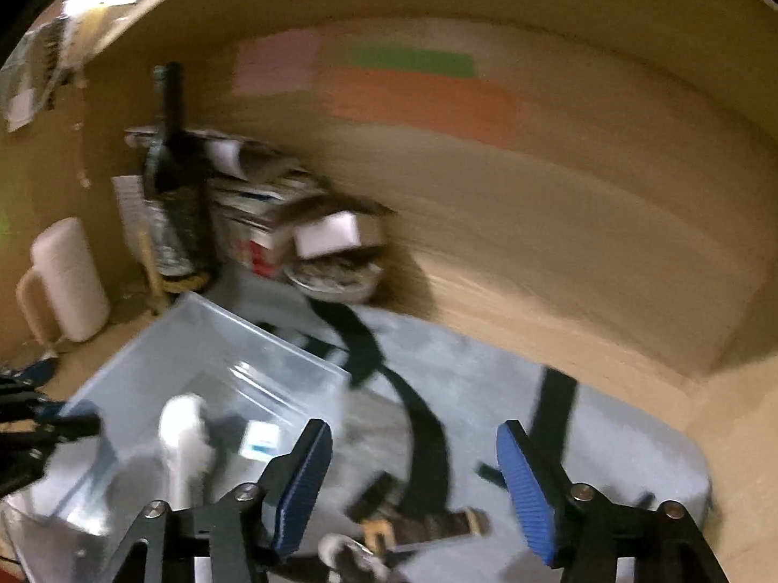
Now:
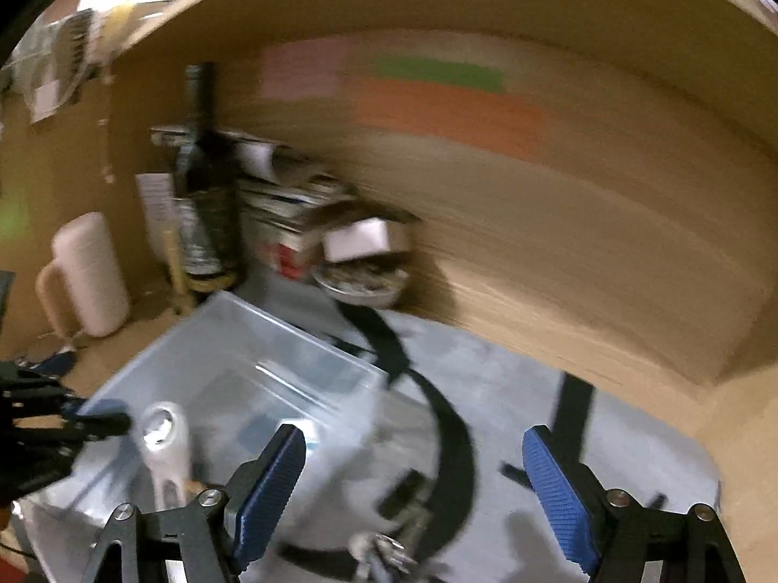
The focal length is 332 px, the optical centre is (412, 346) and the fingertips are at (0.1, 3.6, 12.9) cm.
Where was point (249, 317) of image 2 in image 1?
[216, 319]
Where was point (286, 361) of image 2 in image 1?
[256, 363]
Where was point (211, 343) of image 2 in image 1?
[182, 346]
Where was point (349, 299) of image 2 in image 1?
[321, 296]
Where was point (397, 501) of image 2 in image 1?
[367, 504]
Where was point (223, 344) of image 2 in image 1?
[194, 346]
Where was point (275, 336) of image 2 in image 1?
[242, 337]
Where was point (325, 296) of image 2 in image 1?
[297, 293]
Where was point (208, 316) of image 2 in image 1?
[178, 318]
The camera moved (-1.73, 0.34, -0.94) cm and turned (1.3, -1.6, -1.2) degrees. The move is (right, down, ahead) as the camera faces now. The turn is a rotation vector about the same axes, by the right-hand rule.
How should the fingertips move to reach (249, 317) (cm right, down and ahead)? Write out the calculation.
In image 1: (216, 319)
Lens distortion: too large to triangulate
Estimated depth ≈ 24.6 cm
Right of the camera ≈ -13.3 cm
Down from the camera ≈ -2.3 cm
From the fingertips = (right, down, depth) - fingertips = (-13.3, -2.3, 24.6) - (0.1, 3.6, 12.9) = (-13.4, -5.9, 11.7) cm
Between the fingers? no
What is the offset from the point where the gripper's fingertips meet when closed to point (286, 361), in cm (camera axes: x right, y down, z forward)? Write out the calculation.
In image 1: (256, 363)
Lens distortion: too large to triangulate
Estimated depth ≈ 26.0 cm
Right of the camera ≈ -10.4 cm
Down from the camera ≈ 1.3 cm
From the fingertips = (right, down, depth) - fingertips = (-10.4, 1.3, 26.0) - (0.1, 3.6, 12.9) = (-10.5, -2.3, 13.1) cm
Between the fingers? no
